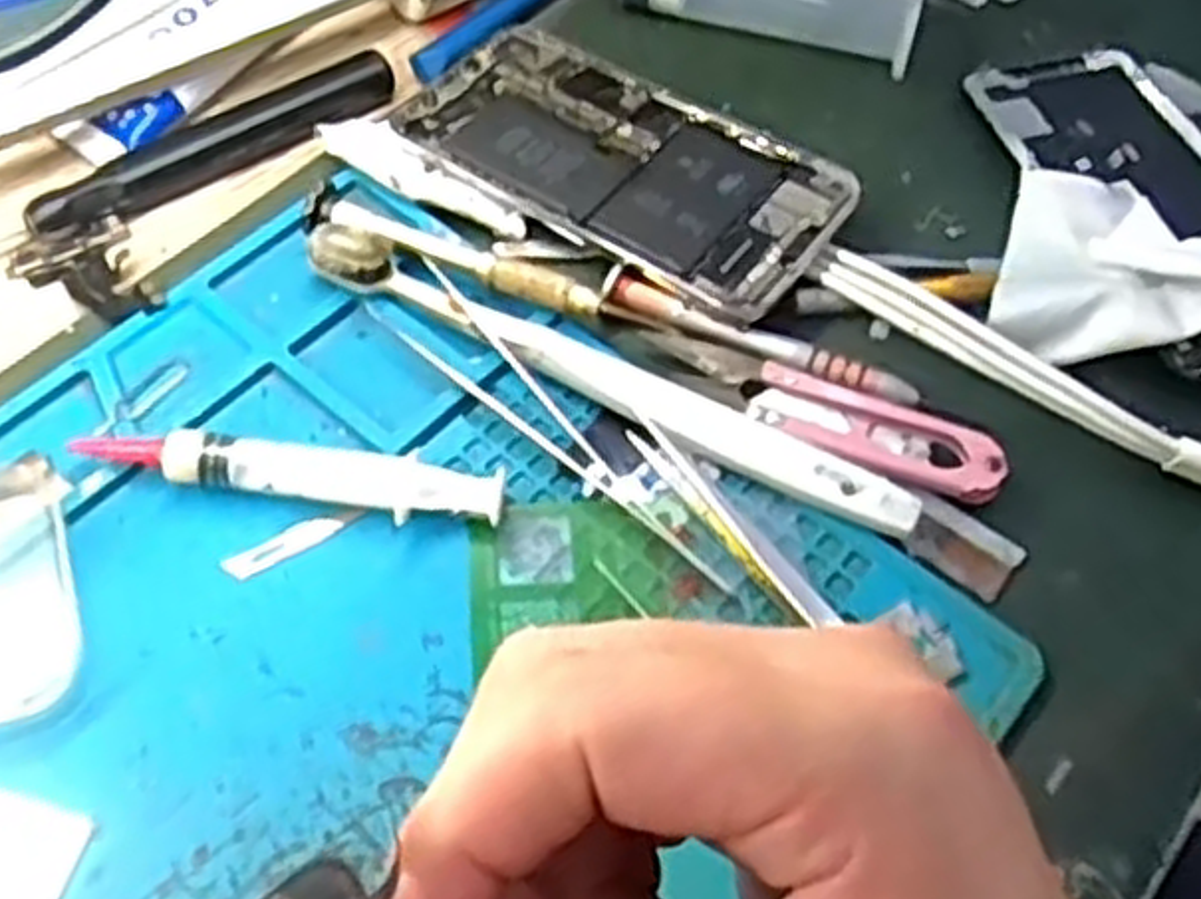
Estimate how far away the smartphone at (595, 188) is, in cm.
42.8
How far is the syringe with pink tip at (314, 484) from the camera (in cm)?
34.7
